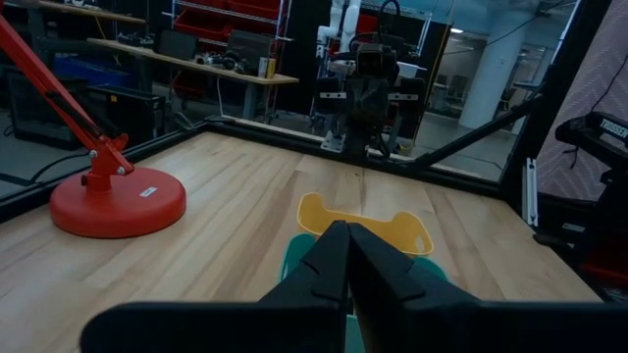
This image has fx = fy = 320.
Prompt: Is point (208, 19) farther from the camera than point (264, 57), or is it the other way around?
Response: Point (208, 19)

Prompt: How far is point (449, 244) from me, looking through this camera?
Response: About 1.6 feet

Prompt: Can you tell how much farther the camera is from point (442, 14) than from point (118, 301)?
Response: About 11.1 feet

